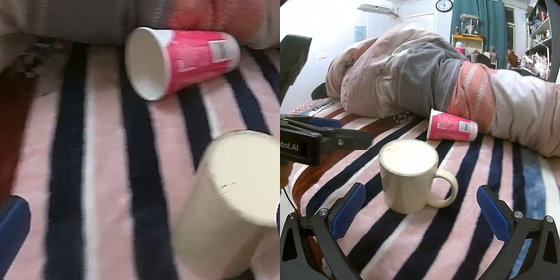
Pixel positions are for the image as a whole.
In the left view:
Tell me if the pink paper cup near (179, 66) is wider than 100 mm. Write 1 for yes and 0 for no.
0
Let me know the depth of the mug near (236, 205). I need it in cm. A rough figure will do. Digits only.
16
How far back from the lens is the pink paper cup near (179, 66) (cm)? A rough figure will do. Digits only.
30
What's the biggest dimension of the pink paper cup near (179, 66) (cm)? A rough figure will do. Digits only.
14
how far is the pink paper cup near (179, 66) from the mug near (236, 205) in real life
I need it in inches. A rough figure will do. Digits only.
7
